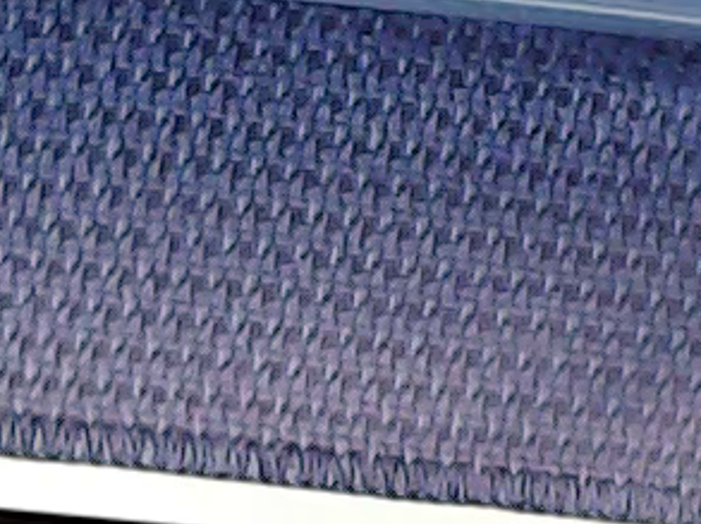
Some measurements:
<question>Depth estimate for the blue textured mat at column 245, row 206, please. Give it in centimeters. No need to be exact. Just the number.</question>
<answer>31</answer>
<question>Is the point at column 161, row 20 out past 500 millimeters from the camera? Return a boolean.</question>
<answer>false</answer>
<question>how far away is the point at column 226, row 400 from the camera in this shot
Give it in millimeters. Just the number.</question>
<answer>314</answer>
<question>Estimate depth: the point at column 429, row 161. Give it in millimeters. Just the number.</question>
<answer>312</answer>
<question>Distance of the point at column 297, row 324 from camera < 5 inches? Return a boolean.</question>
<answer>false</answer>
